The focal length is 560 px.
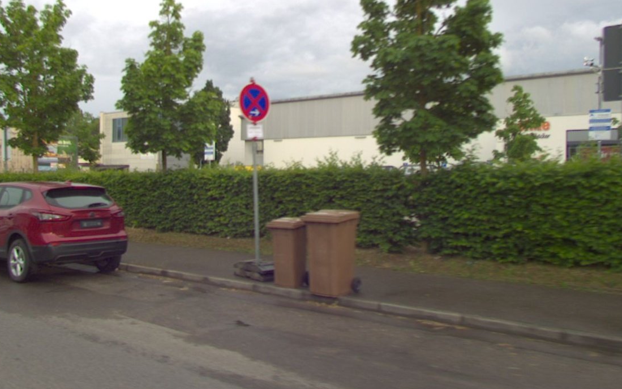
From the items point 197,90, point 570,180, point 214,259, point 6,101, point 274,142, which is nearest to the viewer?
point 570,180

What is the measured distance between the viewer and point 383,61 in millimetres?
9295

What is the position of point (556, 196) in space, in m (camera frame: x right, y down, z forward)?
(3.51, 0.02, 8.62)

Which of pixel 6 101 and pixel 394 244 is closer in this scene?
pixel 394 244

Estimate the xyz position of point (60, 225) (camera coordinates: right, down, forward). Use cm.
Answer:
(-387, 46, 837)

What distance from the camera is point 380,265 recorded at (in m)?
9.31

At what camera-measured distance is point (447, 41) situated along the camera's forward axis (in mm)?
8807

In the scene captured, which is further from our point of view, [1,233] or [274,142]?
[274,142]

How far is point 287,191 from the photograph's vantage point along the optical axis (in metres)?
11.4

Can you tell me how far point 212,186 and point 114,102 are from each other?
10.1ft

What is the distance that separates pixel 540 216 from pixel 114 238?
663 centimetres

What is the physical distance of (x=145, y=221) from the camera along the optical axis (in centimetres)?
1318

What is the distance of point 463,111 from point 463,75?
652 millimetres

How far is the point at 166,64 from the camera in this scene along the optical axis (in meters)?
13.8

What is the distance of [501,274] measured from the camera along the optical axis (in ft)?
28.5

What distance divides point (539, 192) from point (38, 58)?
51.4ft

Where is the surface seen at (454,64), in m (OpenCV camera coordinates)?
(2.27, -2.04, 9.34)

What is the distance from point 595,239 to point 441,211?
221 cm

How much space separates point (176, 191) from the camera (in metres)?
13.3

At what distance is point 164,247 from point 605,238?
26.5 ft

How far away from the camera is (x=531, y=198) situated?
888 centimetres

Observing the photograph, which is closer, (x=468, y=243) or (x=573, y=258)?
(x=573, y=258)

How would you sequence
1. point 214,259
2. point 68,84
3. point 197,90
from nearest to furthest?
point 214,259
point 197,90
point 68,84
